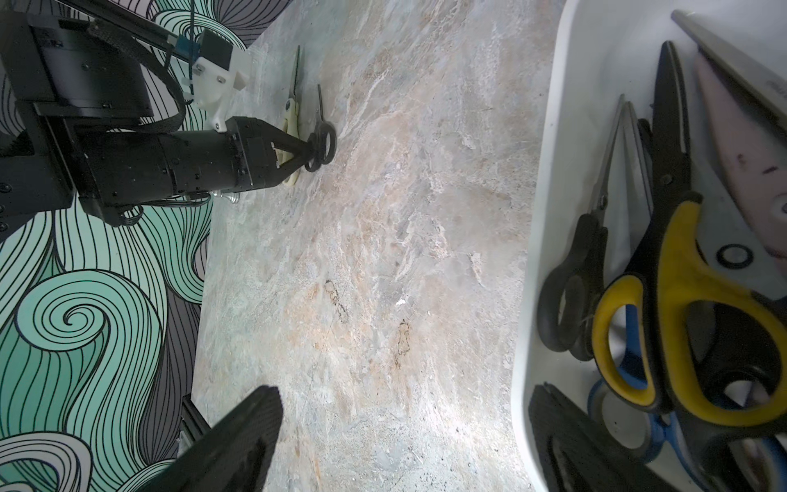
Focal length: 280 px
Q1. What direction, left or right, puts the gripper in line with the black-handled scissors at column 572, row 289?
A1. Right

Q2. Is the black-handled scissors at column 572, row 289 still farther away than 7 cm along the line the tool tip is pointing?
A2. Nope

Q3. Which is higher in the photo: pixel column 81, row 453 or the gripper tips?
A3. The gripper tips

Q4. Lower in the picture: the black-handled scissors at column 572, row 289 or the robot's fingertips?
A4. The robot's fingertips

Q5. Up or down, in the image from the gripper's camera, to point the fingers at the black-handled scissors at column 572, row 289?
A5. Up

